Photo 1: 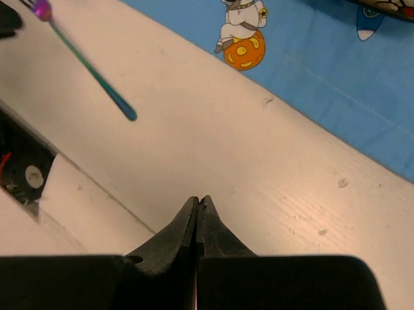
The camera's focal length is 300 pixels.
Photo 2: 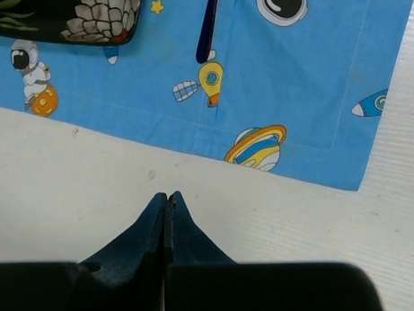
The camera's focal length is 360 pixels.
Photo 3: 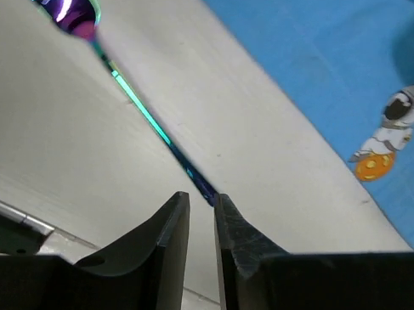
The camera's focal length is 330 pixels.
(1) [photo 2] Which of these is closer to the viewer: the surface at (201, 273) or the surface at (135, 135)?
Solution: Between the surface at (201, 273) and the surface at (135, 135), the one more in the foreground is the surface at (201, 273).
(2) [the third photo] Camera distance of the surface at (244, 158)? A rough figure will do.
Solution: The depth of the surface at (244, 158) is 24 centimetres.
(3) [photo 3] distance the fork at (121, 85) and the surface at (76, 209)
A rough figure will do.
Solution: distance from the fork at (121, 85) to the surface at (76, 209) is roughly 11 centimetres
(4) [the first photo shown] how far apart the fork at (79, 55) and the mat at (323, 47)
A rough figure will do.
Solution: distance from the fork at (79, 55) to the mat at (323, 47) is roughly 25 centimetres
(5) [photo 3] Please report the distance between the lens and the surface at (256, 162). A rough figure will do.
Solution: The surface at (256, 162) sits 25 centimetres from the camera.
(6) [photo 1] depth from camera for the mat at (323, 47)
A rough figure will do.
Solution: Measured from the camera, the mat at (323, 47) is 23 centimetres away.
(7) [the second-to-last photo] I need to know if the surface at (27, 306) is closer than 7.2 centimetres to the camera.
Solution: Yep
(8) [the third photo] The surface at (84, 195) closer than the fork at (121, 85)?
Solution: Nope
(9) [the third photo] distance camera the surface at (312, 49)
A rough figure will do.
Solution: Seen from the camera, the surface at (312, 49) lies at a depth of 20 centimetres.
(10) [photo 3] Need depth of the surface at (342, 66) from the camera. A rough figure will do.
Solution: The surface at (342, 66) has a depth from the camera of 21 centimetres.
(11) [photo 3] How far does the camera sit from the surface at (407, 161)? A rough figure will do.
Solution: The picture puts the surface at (407, 161) at a depth of 27 centimetres.
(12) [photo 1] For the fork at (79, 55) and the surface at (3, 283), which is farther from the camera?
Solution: Given the fork at (79, 55) and the surface at (3, 283), the farther one from the lens is the fork at (79, 55).
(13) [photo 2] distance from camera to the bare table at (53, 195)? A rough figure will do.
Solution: Looking through the camera, the bare table at (53, 195) is about 36 centimetres away.
